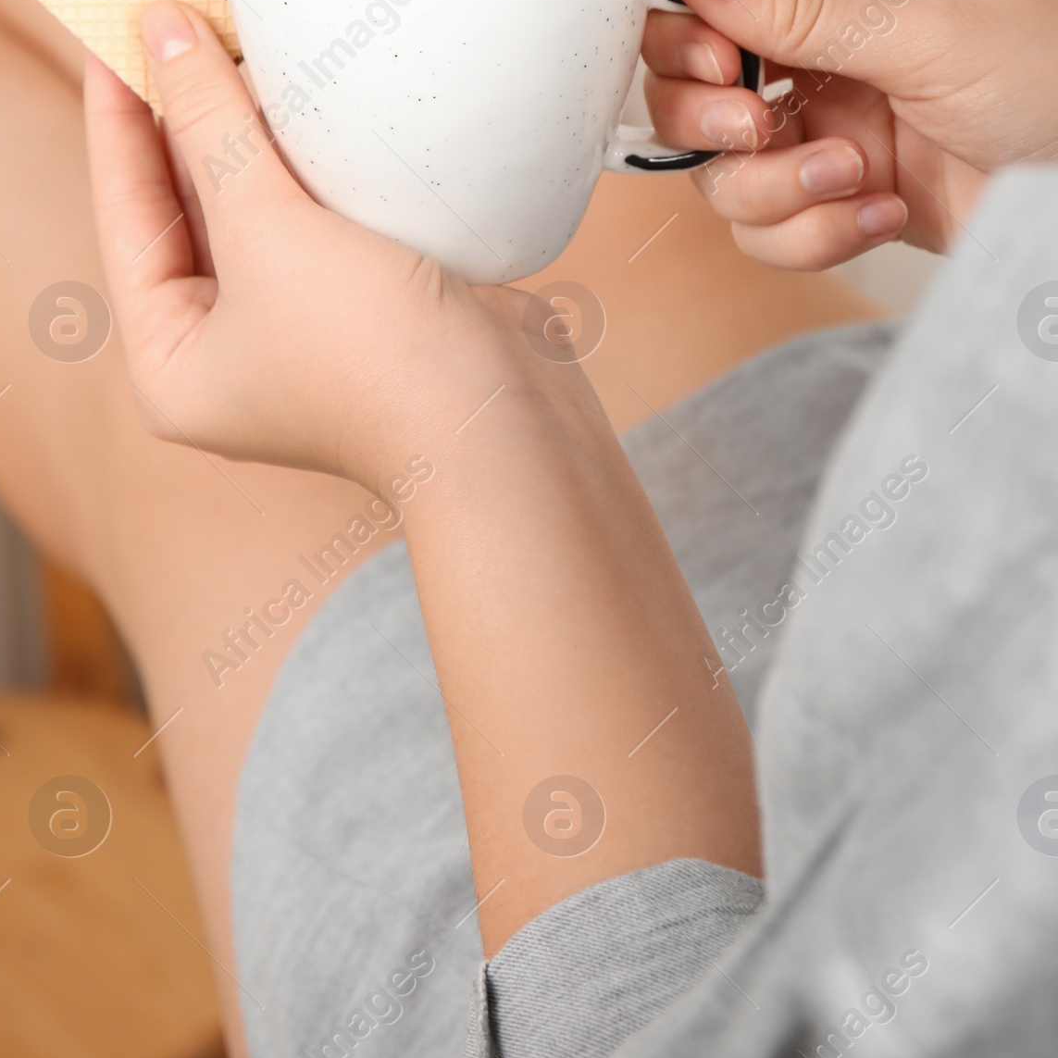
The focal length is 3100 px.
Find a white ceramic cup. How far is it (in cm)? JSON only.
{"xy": [457, 71], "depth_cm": 75.0}
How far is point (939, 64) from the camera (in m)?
0.81
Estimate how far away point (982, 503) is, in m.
0.60
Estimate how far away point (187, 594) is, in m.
0.87
